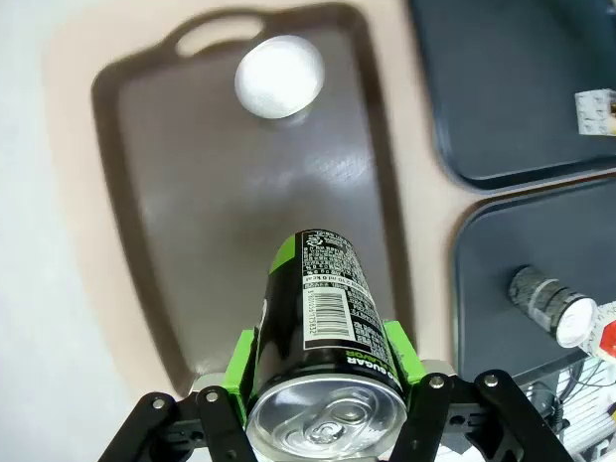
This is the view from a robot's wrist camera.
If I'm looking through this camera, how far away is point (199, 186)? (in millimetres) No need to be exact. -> 352 mm
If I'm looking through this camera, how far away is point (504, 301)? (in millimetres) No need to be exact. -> 384 mm
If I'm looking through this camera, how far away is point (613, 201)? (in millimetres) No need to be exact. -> 355 mm
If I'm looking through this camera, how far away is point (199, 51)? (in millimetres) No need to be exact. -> 319 mm
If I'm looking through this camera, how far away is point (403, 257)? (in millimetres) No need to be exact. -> 366 mm
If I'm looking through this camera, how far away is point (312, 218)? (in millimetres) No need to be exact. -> 359 mm
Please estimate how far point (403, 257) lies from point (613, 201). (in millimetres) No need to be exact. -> 316 mm
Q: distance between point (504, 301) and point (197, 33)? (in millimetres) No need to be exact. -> 453 mm
